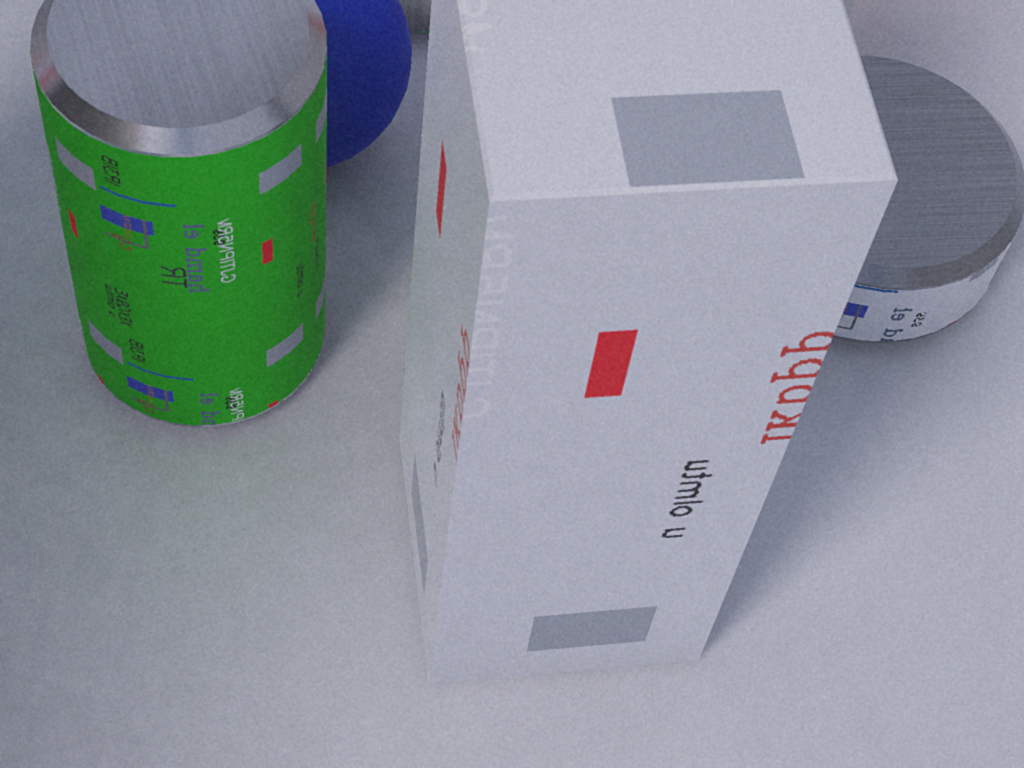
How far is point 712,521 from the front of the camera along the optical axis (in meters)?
0.415

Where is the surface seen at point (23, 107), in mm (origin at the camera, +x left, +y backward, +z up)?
(146, -559, 82)

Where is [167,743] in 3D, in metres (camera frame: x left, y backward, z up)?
(0.084, -0.457, -0.088)

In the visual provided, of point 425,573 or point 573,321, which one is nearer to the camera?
point 573,321

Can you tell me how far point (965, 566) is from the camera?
0.503 m

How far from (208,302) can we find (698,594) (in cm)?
13.7

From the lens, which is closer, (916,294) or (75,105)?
(75,105)

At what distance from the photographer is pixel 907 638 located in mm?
490

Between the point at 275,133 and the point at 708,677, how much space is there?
0.178 metres

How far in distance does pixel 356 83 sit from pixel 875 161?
0.739 feet

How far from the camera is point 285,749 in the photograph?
0.459 metres

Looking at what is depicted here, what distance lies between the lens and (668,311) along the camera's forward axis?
1.119 ft

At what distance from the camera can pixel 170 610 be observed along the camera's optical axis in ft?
1.563

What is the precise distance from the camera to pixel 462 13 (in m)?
0.327

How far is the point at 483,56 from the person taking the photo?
0.322 metres

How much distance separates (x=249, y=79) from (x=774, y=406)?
0.137 m

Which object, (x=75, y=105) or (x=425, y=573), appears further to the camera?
(x=425, y=573)
